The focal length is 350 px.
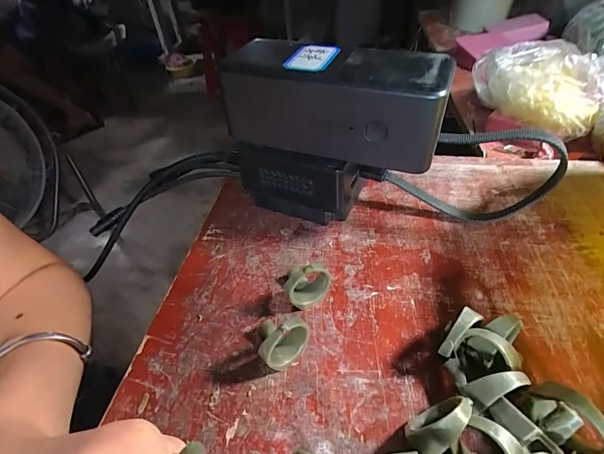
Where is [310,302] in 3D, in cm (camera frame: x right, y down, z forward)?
(0.5, 4.2, 19.8)

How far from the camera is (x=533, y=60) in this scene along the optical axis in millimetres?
339

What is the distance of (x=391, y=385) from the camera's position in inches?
6.56

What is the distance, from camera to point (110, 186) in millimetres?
1724

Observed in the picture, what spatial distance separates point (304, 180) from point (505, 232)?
13.6cm

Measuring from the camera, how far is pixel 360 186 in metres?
0.259

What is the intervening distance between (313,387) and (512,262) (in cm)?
14.1

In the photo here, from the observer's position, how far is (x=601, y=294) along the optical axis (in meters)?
0.194

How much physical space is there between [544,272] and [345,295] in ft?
0.390

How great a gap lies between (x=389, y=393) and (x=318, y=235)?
0.109 m

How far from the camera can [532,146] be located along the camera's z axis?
31.5cm

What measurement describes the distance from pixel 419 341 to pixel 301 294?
0.218 ft

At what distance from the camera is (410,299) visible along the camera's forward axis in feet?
0.655

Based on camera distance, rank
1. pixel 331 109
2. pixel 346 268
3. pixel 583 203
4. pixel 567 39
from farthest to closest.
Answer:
pixel 567 39, pixel 583 203, pixel 346 268, pixel 331 109

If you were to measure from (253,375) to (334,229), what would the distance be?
0.109m

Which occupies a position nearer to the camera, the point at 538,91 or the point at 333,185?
the point at 333,185

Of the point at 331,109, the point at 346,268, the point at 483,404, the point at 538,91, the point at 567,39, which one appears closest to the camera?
the point at 483,404

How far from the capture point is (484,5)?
1.950 ft

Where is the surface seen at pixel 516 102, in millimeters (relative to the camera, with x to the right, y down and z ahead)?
(195, -113, 321)

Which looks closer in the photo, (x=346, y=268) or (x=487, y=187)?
(x=346, y=268)

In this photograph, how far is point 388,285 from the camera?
0.207 meters

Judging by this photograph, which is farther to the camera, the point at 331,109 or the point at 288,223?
the point at 288,223

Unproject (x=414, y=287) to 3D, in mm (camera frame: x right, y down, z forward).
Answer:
(65, 35, 205)
